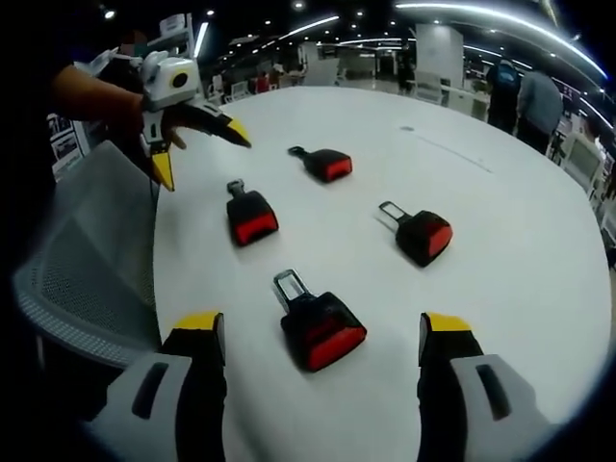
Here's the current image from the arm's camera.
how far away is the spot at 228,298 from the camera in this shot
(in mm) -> About 175 mm.
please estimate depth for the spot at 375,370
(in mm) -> Somewhere near 119 mm.
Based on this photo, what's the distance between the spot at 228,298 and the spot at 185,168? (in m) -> Roughly 0.426 m in a straight line.
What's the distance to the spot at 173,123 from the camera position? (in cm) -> The depth is 22.2 cm.
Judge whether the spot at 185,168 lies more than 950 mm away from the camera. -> no
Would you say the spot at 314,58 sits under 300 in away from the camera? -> yes
